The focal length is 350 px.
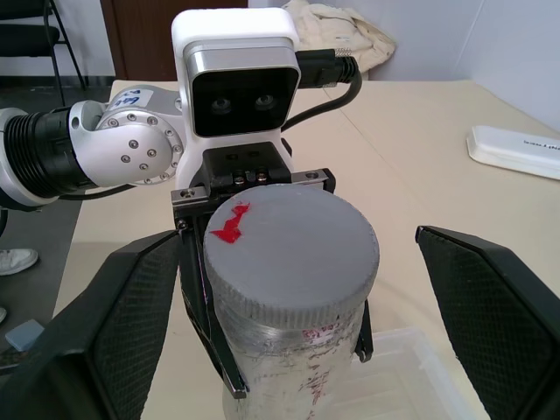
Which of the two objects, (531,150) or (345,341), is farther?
(531,150)

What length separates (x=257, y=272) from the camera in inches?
3.39

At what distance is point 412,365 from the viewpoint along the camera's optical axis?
10.33 inches

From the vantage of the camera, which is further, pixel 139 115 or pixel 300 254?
pixel 139 115

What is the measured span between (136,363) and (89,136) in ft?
0.59

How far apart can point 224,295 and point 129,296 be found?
0.03 meters

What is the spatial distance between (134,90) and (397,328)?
0.27 meters

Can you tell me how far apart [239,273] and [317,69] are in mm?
108

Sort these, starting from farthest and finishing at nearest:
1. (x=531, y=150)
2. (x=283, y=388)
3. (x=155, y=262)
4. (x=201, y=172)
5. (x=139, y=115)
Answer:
(x=531, y=150) > (x=139, y=115) > (x=201, y=172) > (x=283, y=388) > (x=155, y=262)

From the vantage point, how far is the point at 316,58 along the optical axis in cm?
15.2

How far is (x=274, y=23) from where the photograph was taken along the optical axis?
0.408ft

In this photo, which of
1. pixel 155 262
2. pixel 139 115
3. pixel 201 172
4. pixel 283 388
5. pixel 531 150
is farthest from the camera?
pixel 531 150

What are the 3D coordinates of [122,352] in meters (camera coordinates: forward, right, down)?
(0.063, -0.027, 0.026)

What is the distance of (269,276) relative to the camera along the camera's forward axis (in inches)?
3.36

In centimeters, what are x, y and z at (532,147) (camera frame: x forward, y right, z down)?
(50.7, 39.2, -9.4)

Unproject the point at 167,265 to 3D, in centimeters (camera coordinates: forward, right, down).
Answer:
(8.7, -2.6, 1.4)

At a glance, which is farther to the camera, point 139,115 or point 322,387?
point 139,115

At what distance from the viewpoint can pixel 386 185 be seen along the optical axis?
0.45 meters

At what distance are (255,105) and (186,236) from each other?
2.42 inches

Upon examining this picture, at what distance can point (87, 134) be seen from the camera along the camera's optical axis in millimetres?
210

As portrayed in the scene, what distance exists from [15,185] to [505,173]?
22.89 inches

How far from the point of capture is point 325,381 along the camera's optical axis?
108 millimetres

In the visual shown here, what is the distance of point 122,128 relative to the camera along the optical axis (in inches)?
8.19
